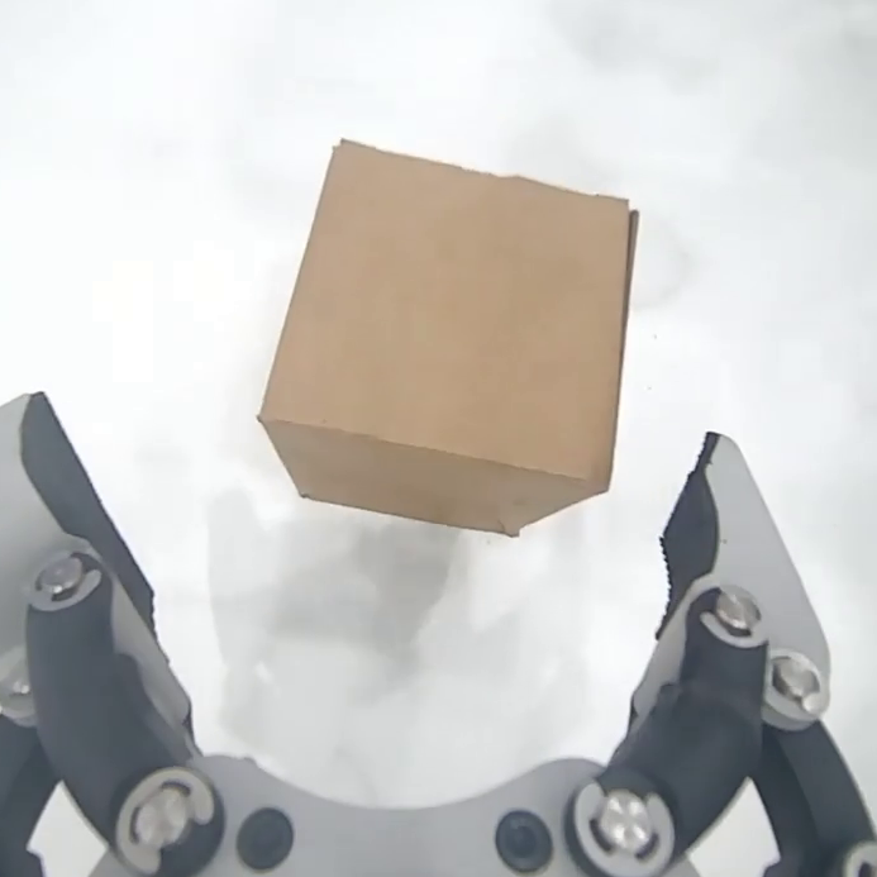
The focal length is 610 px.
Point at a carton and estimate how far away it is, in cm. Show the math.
Location: (448, 342)
Endpoints: (288, 311), (620, 381)
Size in pixels = sqrt((620 - 288)**2 + (381 - 311)**2) = 339 px
True size ~ 7.9 cm
Depth = focal length * true size / size in pixels = 610 * 7.9 / 339 = 14.2 cm
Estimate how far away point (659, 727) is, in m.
0.070
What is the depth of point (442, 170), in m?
0.157
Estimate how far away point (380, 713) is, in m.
0.189
